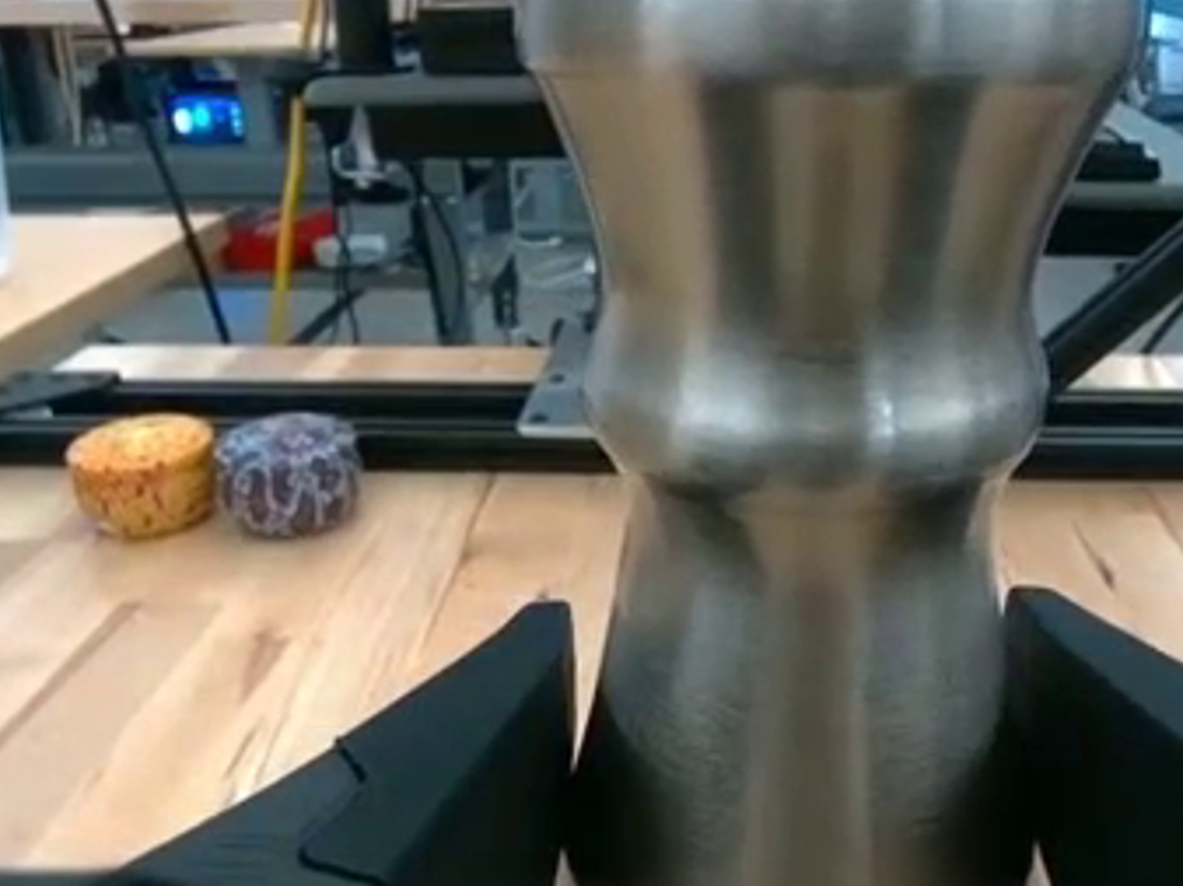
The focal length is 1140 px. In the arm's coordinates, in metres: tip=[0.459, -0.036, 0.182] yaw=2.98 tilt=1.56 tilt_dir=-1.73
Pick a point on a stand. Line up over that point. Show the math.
Stand: pixel (813, 414)
Spot straight below the gripper: below the picture
Error right in the picture ≈ -0.002 m
Error up in the picture ≈ -0.024 m (measured in the arm's xy plane; from this camera angle, the point appears above the landing spot)
Picture right, in the arm's axes = (cos(yaw), sin(yaw)) = (cos(2.98), sin(2.98)) = (-0.987, 0.161)
Picture up, in the arm's axes = (-sin(yaw), cos(yaw)) = (-0.161, -0.987)
Move = error right × picture right + error up × picture up = -0.002 × (-0.987, 0.161) + (-0.024) × (-0.161, -0.987) = (0.006, 0.023) m
New position = tip + move = (0.459, -0.036) + (0.006, 0.023) = (0.465, -0.013) m
Distance to move = √(0.006² + 0.023²) = 0.024 m
Lined up to begin with (within 0.02 m)? 0.024 ≥ 0.02, so no
